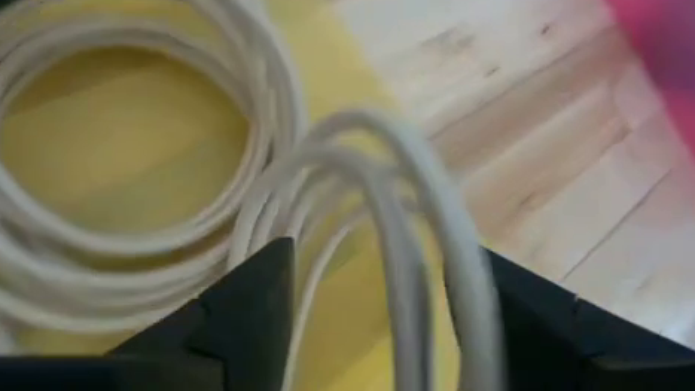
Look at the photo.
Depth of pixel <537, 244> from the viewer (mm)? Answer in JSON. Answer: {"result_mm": 313}
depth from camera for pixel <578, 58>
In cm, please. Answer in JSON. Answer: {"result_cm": 37.6}
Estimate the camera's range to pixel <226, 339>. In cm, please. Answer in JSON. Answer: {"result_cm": 6.2}
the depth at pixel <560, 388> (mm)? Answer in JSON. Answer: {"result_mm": 65}
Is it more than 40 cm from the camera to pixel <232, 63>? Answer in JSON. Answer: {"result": false}
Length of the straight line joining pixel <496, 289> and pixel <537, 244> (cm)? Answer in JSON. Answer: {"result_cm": 24.9}
